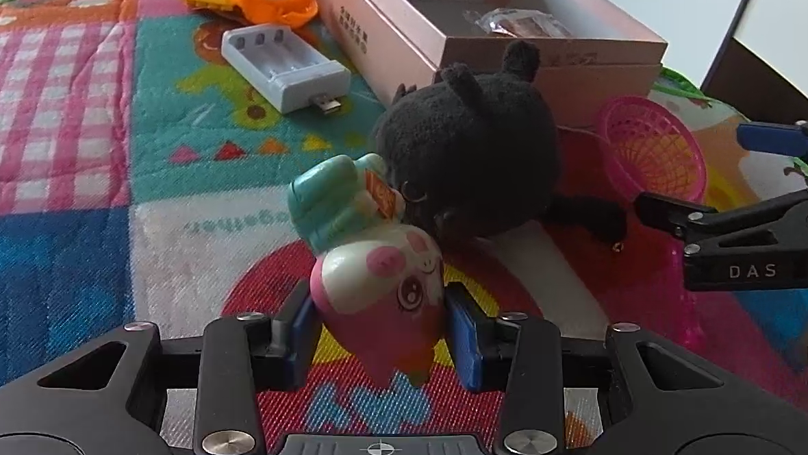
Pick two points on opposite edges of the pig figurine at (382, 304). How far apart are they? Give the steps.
Actual size ~ 3.1 cm
Edge pixels: (318, 309), (442, 301)
Size in the image = sqrt((442 - 318)**2 + (309 - 301)**2) = 124 px
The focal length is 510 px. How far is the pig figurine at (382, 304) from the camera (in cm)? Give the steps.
Distance = focal length * actual size / size in the image = 510 * 3.1 / 124 = 12.8 cm
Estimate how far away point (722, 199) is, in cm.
30.2
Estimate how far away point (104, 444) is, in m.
0.055
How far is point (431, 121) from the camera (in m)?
0.196
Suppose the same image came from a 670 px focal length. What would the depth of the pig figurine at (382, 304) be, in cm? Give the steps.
Distance = focal length * actual size / size in the image = 670 * 3.1 / 124 = 16.8 cm
